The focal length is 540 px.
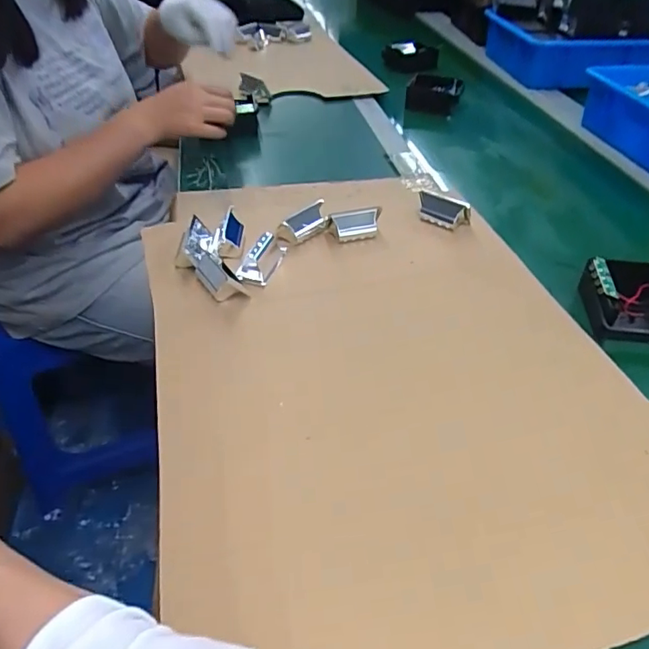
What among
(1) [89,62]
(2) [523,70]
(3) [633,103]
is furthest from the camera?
(2) [523,70]

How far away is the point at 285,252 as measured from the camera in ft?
1.94

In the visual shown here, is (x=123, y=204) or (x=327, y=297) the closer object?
(x=327, y=297)

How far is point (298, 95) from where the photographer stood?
3.147 ft

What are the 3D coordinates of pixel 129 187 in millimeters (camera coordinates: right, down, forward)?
(-333, -236, 927)

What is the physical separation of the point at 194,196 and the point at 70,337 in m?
0.35

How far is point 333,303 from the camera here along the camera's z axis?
1.750ft

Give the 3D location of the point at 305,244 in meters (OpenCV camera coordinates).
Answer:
(-0.021, -0.090, 0.599)

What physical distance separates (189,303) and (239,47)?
95.9 centimetres

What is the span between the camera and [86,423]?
135.1 cm

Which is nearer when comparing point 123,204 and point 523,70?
point 123,204

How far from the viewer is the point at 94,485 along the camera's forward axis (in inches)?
45.36

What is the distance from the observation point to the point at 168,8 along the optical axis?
982mm

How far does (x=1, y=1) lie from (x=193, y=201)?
408 mm

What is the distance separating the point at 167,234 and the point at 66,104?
0.29m

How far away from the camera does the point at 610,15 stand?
93.8 centimetres

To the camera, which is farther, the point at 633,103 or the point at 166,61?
the point at 166,61

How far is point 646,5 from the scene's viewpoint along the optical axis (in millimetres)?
916

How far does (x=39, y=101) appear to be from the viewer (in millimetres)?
729

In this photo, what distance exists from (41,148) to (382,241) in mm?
490

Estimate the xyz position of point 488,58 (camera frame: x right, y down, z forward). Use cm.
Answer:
(36.1, -58.6, 112.7)

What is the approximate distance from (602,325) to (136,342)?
67.2 centimetres

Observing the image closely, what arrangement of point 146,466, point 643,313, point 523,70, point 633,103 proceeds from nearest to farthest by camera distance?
point 643,313
point 633,103
point 523,70
point 146,466
